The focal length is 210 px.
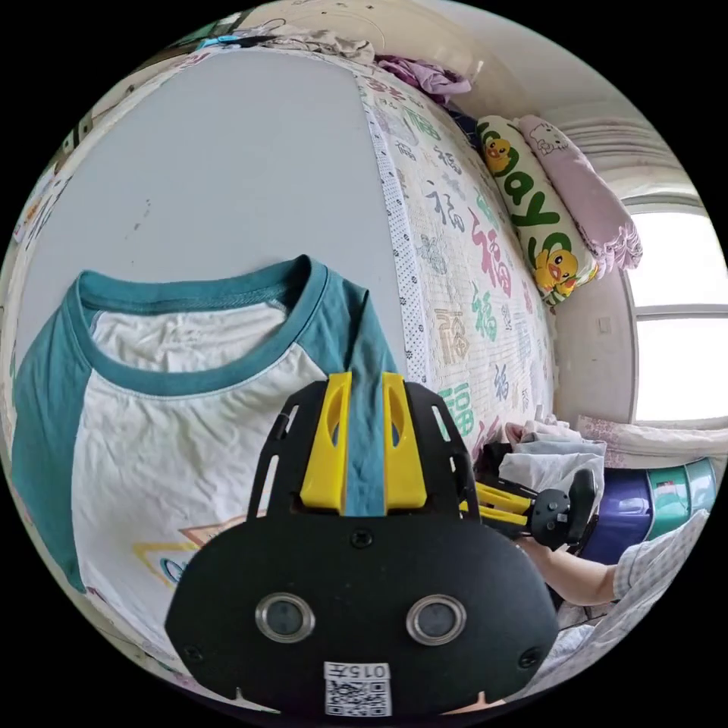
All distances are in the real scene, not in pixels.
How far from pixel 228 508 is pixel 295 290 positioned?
0.186m

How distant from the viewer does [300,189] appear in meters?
0.170

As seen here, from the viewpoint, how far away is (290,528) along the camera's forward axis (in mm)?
47

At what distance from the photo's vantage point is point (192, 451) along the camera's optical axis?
11.6 cm

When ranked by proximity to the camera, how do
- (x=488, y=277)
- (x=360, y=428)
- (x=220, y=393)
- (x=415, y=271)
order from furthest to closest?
(x=488, y=277) > (x=415, y=271) > (x=360, y=428) > (x=220, y=393)

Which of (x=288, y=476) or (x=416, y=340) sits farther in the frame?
(x=416, y=340)

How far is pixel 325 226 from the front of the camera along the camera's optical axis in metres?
0.186

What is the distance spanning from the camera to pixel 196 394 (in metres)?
0.120

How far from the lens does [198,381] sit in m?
0.121

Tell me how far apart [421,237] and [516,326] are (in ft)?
1.310

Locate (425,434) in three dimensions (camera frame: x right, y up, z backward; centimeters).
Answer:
(2.3, -2.6, -8.3)

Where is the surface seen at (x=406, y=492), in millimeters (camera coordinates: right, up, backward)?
(12, -40, -62)

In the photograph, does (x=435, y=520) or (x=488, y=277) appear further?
(x=488, y=277)

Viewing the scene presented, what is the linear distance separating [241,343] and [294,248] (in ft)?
0.323

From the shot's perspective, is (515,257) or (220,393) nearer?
(220,393)

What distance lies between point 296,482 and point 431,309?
27.2 cm

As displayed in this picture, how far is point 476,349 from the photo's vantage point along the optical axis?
346 millimetres

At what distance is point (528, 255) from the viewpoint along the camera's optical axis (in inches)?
26.89

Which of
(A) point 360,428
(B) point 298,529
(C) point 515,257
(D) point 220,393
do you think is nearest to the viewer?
(B) point 298,529

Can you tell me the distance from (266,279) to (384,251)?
0.147 metres

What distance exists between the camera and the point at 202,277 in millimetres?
124

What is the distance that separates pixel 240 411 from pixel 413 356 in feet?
0.632

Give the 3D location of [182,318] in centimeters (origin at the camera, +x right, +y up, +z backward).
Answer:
(-13.2, 3.7, -11.4)
